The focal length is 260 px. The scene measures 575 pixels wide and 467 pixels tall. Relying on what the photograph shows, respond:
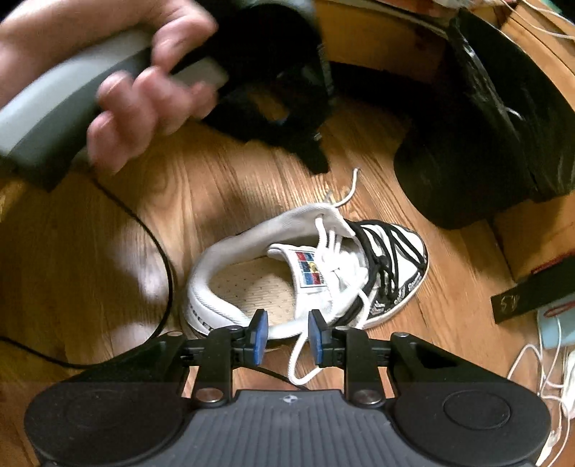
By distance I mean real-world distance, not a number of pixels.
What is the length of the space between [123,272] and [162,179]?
0.422ft

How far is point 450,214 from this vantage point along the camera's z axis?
369 mm

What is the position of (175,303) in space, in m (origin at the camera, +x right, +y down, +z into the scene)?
(-0.113, 0.048, 0.255)

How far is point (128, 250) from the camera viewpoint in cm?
26.0

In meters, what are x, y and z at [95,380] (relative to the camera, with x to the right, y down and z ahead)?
(-0.051, 0.033, 0.052)

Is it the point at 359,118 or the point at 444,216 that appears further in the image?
the point at 359,118

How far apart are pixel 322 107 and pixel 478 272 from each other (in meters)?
0.436

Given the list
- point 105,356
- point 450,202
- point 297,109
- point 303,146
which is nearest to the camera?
point 297,109

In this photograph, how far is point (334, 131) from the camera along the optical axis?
426 mm

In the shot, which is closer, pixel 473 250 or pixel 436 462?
pixel 436 462

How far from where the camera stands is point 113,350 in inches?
8.56

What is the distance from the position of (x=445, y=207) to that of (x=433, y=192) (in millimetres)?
34

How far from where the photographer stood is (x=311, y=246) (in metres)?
0.228

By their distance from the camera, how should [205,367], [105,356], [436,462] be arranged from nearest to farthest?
[436,462], [205,367], [105,356]

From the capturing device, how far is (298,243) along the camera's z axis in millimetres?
224

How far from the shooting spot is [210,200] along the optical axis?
31.0 centimetres

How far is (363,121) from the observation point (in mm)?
467

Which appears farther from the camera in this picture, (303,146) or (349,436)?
(303,146)

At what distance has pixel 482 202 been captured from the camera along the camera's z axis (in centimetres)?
30.9

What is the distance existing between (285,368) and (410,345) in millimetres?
204

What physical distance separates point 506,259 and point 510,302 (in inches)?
6.28

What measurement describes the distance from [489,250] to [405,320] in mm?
306

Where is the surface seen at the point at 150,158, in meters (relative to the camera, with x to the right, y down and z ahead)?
(-0.184, -0.133, 0.312)
